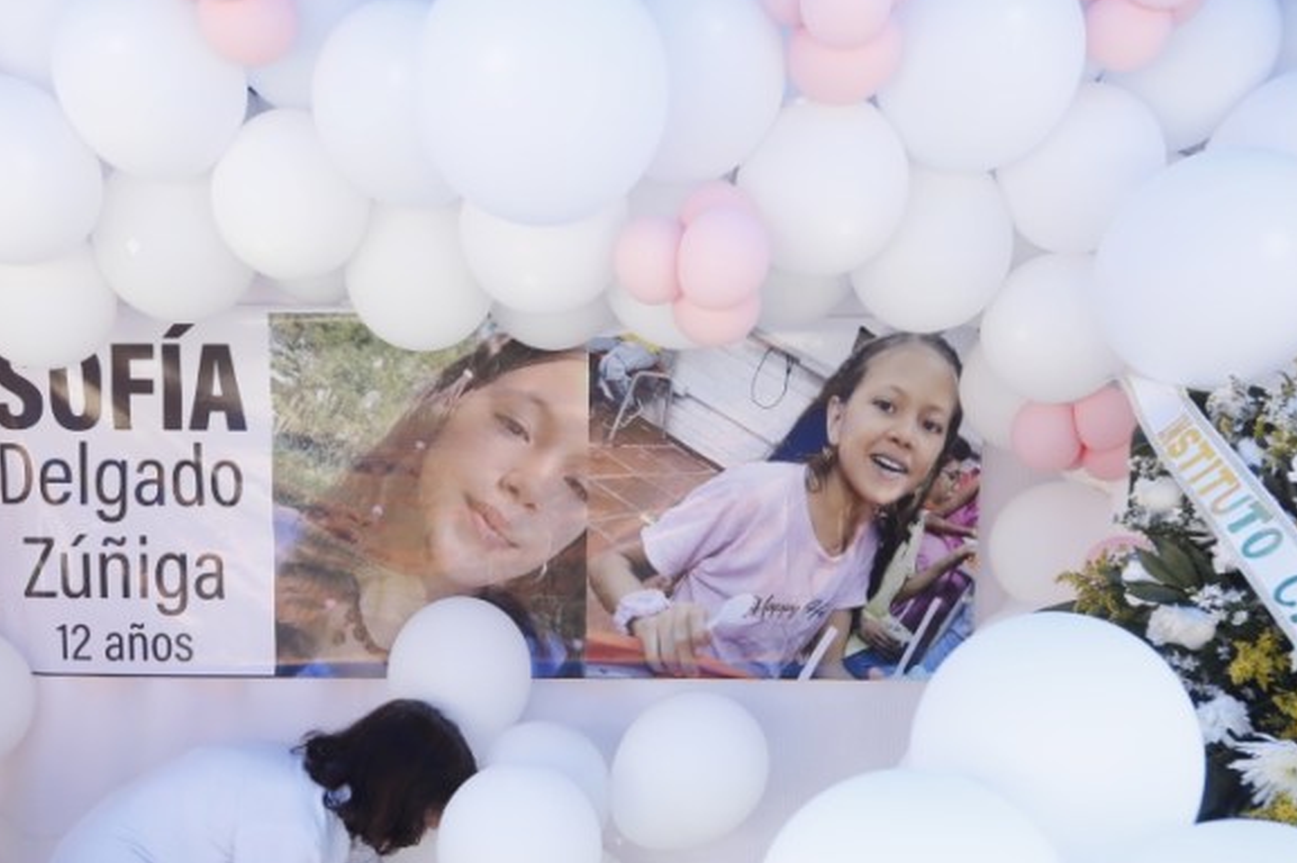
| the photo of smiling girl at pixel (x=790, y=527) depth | 321cm. |
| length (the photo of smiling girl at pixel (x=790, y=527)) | 94cm. |
